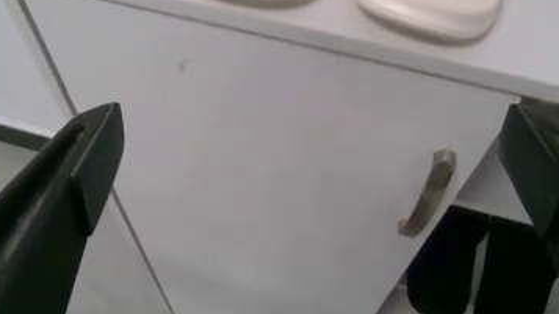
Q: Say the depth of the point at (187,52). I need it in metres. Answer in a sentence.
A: From the lens, the point at (187,52) is about 0.287 m away.
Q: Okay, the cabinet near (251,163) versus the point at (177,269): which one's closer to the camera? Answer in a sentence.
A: Between the point at (177,269) and the cabinet near (251,163), the nearer to the camera turns out to be the cabinet near (251,163).
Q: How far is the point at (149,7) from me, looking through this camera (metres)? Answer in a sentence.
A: The point at (149,7) has a depth from the camera of 0.264 m.
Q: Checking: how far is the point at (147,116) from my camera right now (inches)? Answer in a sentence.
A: Relative to the camera, the point at (147,116) sits at a depth of 13.7 in.
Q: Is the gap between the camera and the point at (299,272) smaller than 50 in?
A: yes
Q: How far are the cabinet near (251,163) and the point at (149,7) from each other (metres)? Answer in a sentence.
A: Going straight from the cabinet near (251,163) to the point at (149,7) covers 0.140 m.
